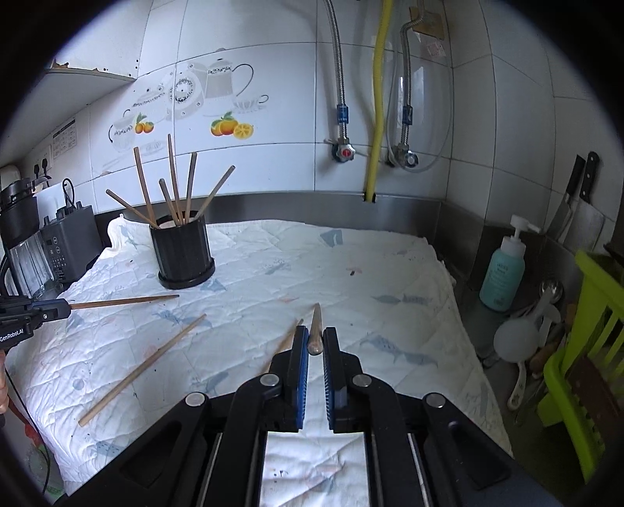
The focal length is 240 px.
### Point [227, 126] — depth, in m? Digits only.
0.435

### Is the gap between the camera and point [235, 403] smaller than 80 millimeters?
yes

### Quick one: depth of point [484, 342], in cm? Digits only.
26.6

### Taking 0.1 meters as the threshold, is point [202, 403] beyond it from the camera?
no

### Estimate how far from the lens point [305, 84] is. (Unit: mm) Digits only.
396

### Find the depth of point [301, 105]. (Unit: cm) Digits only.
42.2

